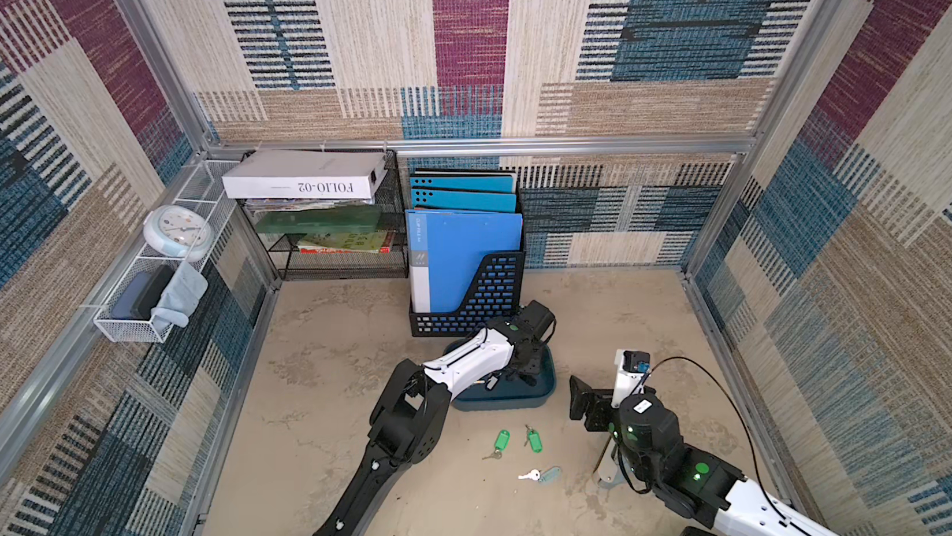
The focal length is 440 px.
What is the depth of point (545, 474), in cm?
87.6
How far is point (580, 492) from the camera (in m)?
0.86
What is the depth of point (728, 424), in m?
0.94
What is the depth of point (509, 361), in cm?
76.3
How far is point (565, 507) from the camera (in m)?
0.84
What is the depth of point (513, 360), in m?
0.77
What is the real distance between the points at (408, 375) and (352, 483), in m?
0.19
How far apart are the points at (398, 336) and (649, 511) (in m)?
0.66
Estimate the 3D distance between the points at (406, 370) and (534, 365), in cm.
37.9
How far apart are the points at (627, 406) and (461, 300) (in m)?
0.49
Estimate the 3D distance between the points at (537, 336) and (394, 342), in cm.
40.6
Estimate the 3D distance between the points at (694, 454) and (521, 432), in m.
0.40
